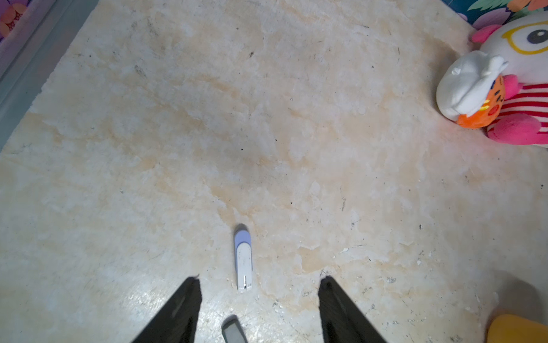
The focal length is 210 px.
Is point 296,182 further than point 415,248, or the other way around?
point 415,248

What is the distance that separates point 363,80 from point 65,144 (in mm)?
362

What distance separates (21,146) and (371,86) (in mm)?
406

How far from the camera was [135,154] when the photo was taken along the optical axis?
0.670 ft

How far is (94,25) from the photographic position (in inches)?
8.09

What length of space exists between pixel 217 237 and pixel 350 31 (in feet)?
1.06

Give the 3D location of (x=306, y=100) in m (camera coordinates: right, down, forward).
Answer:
(0.042, -0.087, 0.270)

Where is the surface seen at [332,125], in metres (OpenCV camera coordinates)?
(0.077, -0.058, 0.277)

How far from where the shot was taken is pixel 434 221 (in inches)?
12.30

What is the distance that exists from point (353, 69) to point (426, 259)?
272 mm

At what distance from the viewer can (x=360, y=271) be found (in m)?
0.27

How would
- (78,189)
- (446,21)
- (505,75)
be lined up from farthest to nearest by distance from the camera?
1. (446,21)
2. (505,75)
3. (78,189)

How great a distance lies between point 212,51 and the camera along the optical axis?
23.9 cm

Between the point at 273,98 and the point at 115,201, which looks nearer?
the point at 115,201

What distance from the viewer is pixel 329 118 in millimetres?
277

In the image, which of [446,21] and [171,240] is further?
[446,21]

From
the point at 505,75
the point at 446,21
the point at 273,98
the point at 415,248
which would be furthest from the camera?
the point at 446,21

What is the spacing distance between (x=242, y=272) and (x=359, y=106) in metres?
0.25

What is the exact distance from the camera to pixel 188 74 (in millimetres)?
228

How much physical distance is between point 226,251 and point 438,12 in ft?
1.64

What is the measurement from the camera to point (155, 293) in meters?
0.20

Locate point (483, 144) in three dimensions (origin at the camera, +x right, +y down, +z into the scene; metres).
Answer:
(0.353, -0.043, 0.363)

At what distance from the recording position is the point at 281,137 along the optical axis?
0.25 m
